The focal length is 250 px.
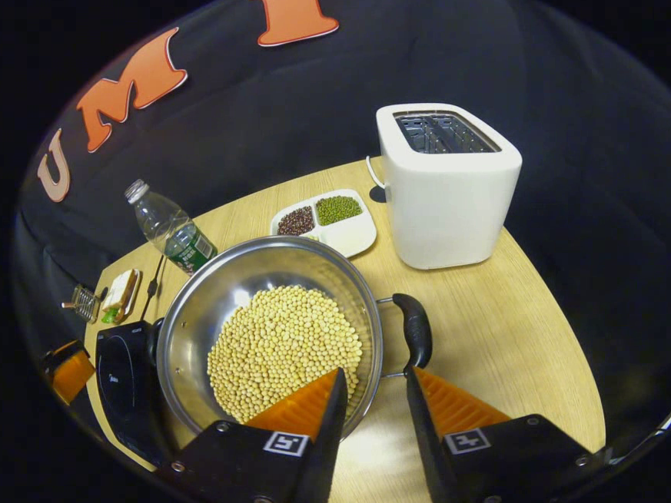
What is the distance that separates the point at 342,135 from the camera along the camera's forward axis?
1.688 feet

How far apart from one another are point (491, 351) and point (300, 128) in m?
0.571

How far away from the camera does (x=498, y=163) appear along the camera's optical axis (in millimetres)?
161

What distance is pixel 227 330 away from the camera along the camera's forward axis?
0.291 metres

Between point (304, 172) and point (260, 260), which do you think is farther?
point (304, 172)

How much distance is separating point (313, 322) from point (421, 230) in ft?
0.542

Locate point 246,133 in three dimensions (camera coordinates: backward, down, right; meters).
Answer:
(-0.467, -0.299, -0.209)

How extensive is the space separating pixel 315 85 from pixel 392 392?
59.6 cm

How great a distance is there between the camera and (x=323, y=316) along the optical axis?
0.892 feet

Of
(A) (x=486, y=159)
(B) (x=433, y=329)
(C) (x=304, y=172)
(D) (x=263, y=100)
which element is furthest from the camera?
(C) (x=304, y=172)

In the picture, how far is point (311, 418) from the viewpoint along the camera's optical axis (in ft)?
0.277

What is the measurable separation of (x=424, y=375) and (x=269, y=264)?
0.790 ft

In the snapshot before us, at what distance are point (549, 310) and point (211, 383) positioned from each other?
421 millimetres

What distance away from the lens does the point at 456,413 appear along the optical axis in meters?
0.073

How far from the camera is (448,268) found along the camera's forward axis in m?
0.280

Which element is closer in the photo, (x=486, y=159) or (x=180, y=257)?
(x=486, y=159)

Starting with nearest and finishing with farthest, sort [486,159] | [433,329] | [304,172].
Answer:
1. [486,159]
2. [433,329]
3. [304,172]

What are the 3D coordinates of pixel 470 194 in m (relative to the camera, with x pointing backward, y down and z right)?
(-0.189, -0.059, 0.117)

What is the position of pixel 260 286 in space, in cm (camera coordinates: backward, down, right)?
(-31.8, 5.1, -10.2)

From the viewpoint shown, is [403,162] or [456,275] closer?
[403,162]

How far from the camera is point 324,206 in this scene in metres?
0.419

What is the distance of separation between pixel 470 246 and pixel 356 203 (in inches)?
8.64

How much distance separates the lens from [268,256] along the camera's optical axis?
30.0 centimetres
